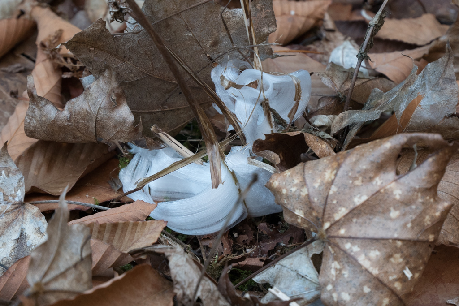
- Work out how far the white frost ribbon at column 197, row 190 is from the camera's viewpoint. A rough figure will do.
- I'd say 26 centimetres.
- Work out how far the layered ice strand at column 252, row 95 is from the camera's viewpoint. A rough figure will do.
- I'd say 25 centimetres.
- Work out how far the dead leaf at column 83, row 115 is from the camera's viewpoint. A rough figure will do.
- I'd say 26 centimetres.
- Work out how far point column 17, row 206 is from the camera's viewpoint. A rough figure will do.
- I'd say 25 centimetres.
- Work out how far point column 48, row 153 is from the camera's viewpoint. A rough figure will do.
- I'd say 29 centimetres.
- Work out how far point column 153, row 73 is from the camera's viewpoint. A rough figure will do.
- I'd say 27 centimetres.
